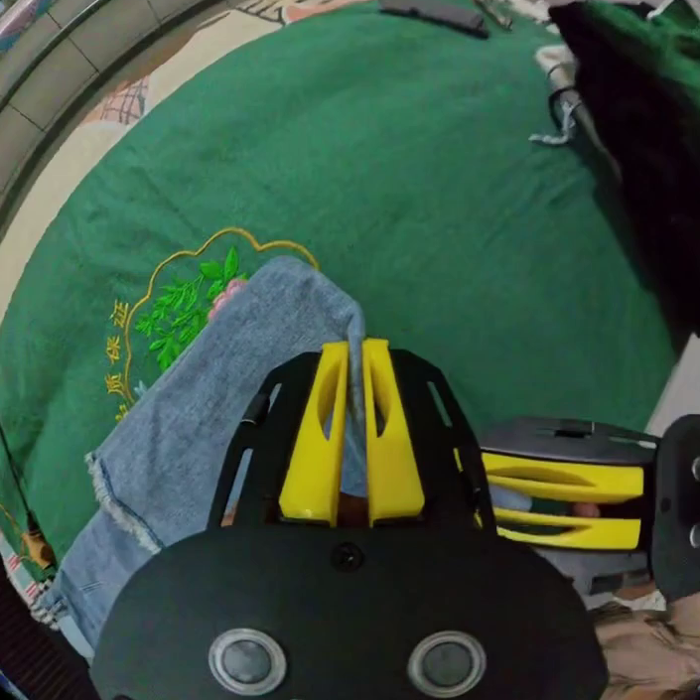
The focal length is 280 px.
Looking through the camera, the spot at pixel (356, 244) is about 27.9 cm away.
The estimated distance from the spot at pixel (320, 184) to the spot at pixel (303, 194) is 2.3 cm.
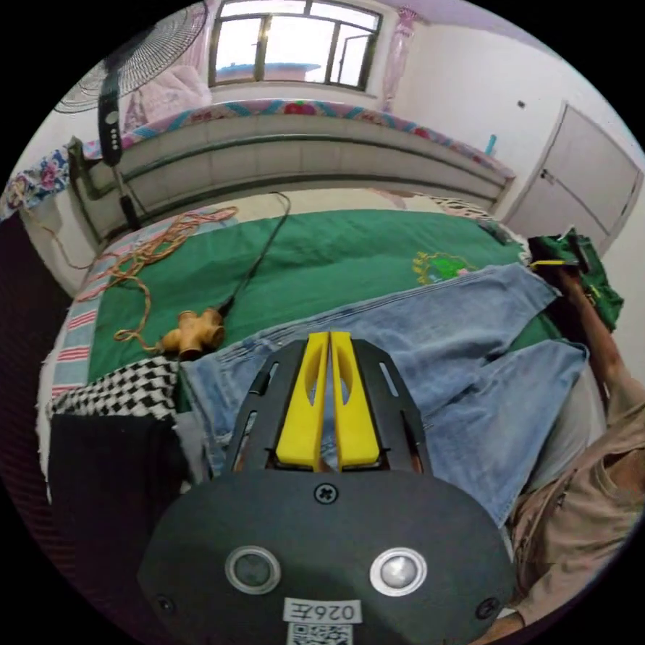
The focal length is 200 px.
Looking through the camera, the spot at pixel (471, 208) is about 111.4 cm away.
The estimated distance from the spot at pixel (468, 425) to the spot at pixel (234, 171) is 157.1 cm.
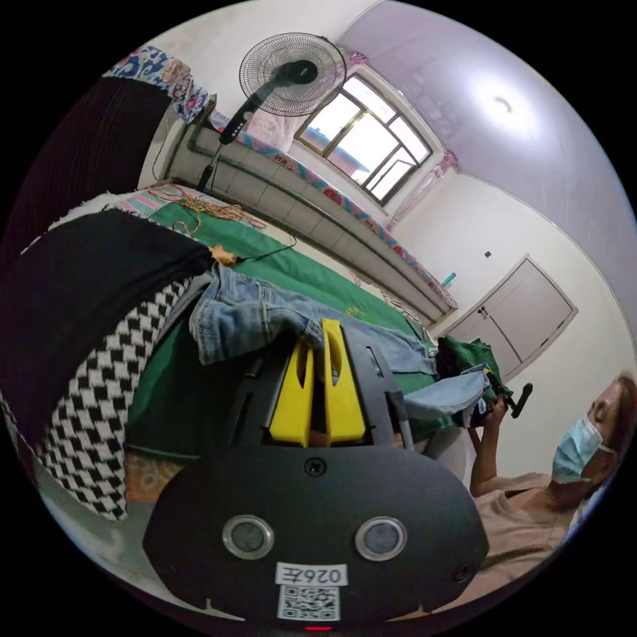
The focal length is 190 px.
Looking through the camera, the spot at pixel (427, 348) is about 138.8 cm away.
The estimated distance from the spot at pixel (184, 429) to the spot at pixel (165, 248) is 31.8 cm.
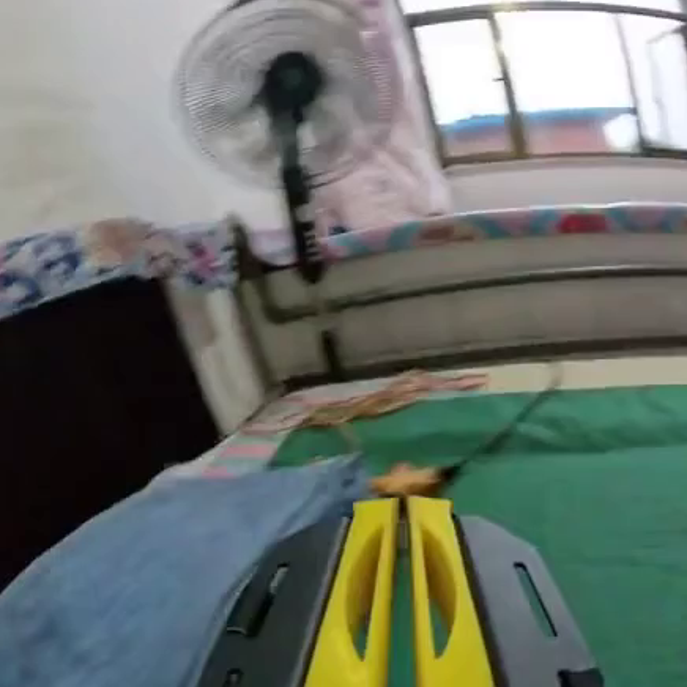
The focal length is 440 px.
Looking through the camera, the spot at pixel (25, 451) is about 76.3 cm away.
The estimated distance from the spot at pixel (591, 404) to the spot at pixel (76, 289) is 116.9 cm.
